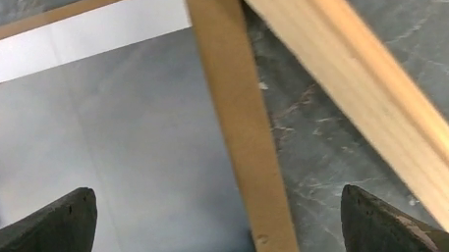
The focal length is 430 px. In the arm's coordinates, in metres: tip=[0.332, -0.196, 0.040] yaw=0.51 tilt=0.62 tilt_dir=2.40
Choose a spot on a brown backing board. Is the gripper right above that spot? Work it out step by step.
Brown backing board: at (230, 74)
Spot straight below the gripper: (230, 170)
Error right in the image ≈ 0.000 m
Error up in the image ≈ 0.039 m
Image right, in the arm's axes = (cos(yaw), sin(yaw)) = (cos(0.51), sin(0.51)) = (0.873, 0.488)
Image up, in the arm's axes = (-sin(yaw), cos(yaw)) = (-0.488, 0.873)
Move = error right × image right + error up × image up = 0.000 × (0.873, 0.488) + 0.039 × (-0.488, 0.873) = (-0.019, 0.034) m
Goal = tip + move = (0.332, -0.196) + (-0.019, 0.034) = (0.313, -0.162) m
Distance to move = √((-0.019)² + 0.034²) = 0.039 m
Lined up (within 0.02 m)? 0.039 ≥ 0.02, so no
